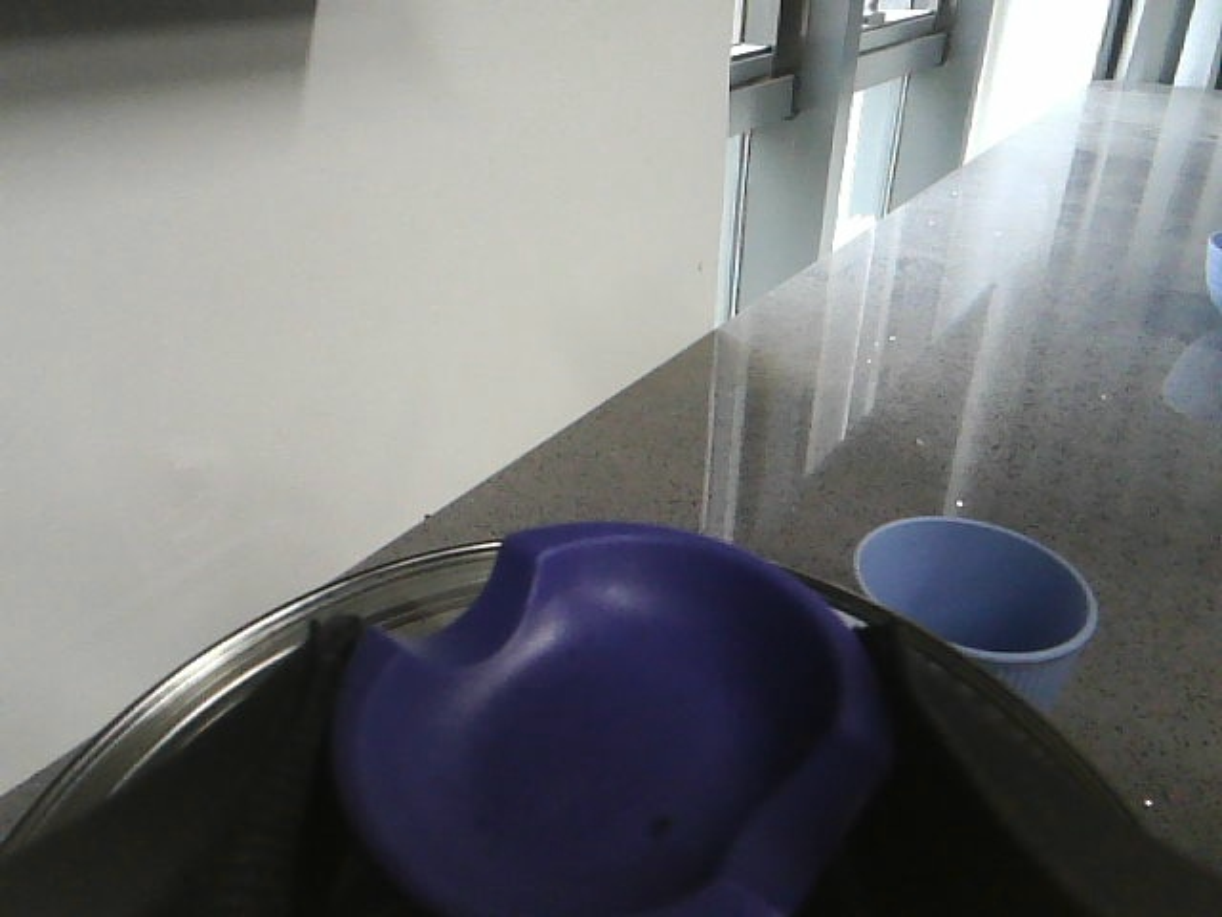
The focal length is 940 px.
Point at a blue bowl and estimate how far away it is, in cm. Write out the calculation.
Position in the image: (642, 730)
Opposite edges: (337, 720), (884, 720)
Span in the image = 884 − 337 = 547 px
Real span ≈ 6.1 cm
Distance from the camera = focal length × real span ÷ span in the image = 940 × 6.1 ÷ 547 = 10.5 cm
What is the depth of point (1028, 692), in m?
0.321
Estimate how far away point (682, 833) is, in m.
0.101
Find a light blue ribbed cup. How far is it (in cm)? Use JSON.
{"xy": [978, 583], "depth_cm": 38.5}
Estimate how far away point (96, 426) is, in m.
0.373
